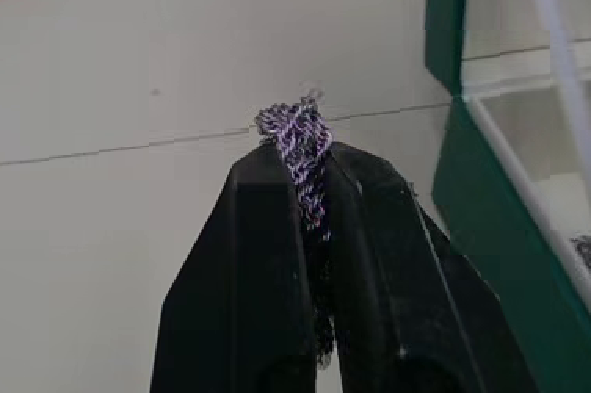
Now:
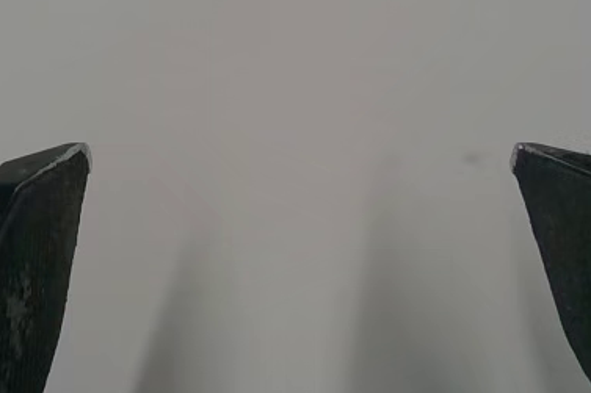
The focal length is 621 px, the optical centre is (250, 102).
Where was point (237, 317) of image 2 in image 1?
out of view
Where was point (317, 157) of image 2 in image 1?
out of view
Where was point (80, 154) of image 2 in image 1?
on the gripper
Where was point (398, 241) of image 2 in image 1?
out of view
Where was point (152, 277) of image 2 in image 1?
out of view
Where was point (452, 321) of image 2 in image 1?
out of view
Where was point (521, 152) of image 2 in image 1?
on the gripper
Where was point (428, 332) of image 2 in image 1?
out of view
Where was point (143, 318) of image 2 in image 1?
out of view
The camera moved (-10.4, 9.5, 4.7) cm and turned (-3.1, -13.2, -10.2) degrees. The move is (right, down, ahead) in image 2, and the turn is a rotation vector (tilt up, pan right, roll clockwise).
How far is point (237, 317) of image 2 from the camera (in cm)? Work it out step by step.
Match in image 1: out of view, so can't triangulate
Depth ≈ 12.6 cm
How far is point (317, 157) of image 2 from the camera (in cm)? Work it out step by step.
Match in image 1: out of view, so can't triangulate
Depth ≈ 15.5 cm
